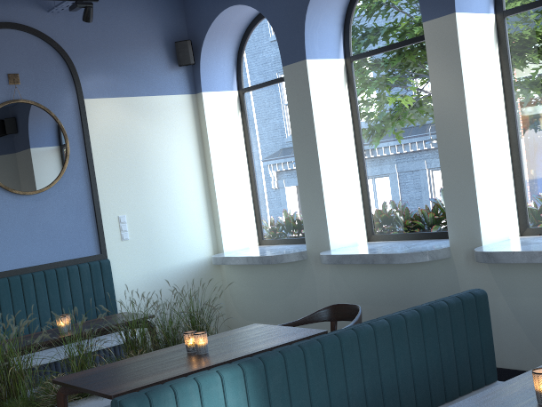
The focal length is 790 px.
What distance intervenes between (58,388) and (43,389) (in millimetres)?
121

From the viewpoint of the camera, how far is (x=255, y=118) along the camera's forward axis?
27.4ft

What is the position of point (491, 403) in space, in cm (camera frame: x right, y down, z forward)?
(81, 73, 288)

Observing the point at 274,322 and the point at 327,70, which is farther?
the point at 274,322

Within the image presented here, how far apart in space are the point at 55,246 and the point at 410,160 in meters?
3.28

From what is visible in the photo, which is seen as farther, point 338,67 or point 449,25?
point 338,67

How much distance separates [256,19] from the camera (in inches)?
320

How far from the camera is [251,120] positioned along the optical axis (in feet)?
27.6

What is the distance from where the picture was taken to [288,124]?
7.97 metres

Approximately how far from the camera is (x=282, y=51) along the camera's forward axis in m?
7.15

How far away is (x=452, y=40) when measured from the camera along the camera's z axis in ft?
18.9

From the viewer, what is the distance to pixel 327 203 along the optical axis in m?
6.99

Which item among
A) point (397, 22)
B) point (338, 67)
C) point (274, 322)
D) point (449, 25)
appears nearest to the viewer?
point (449, 25)

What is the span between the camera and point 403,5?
21.9 ft

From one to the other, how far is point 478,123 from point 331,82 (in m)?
1.71

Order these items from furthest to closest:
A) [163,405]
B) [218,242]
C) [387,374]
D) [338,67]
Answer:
1. [218,242]
2. [338,67]
3. [387,374]
4. [163,405]

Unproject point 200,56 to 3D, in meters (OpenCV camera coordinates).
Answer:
(-0.73, -1.51, 8.13)

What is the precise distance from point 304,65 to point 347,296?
2056mm

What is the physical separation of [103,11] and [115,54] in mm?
417

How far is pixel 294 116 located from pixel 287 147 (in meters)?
0.91

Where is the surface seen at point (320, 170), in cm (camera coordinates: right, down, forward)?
(43, -29, 696)

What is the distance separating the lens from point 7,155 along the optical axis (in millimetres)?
6922
